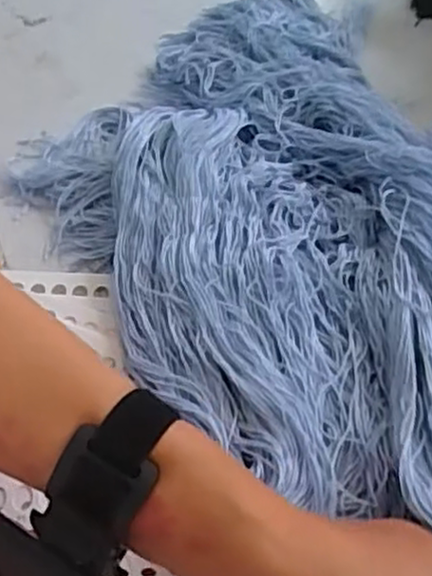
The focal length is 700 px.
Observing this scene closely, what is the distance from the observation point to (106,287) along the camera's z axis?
441 mm

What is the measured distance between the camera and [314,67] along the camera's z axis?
20.81 inches

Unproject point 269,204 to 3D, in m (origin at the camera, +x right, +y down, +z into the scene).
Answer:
(0.033, -0.053, 0.445)

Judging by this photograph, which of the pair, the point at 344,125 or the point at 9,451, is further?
the point at 344,125

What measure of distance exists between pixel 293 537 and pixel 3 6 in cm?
55.4

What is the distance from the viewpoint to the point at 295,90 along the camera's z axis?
1.683 feet

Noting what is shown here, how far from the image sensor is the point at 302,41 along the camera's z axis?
567mm

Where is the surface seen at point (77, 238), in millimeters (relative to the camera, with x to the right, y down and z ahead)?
(-92, -33, 462)

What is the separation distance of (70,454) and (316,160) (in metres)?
0.286

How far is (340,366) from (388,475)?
0.198ft

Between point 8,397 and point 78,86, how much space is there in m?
0.364

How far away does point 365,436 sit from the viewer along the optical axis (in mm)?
363

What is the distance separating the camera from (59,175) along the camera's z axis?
0.485 m

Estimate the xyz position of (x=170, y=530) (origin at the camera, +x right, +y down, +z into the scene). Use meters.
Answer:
(-0.017, 0.090, 0.264)

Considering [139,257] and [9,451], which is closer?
[9,451]

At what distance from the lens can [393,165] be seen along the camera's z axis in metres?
0.433

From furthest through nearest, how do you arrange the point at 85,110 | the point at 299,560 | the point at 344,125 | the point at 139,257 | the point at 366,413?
the point at 85,110 → the point at 344,125 → the point at 139,257 → the point at 366,413 → the point at 299,560

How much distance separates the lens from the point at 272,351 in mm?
381

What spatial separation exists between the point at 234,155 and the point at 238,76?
0.099 meters

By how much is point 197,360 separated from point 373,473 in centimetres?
10.6

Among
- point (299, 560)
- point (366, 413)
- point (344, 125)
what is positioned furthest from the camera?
point (344, 125)

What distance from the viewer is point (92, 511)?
26.7 cm

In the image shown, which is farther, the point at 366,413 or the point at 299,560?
the point at 366,413
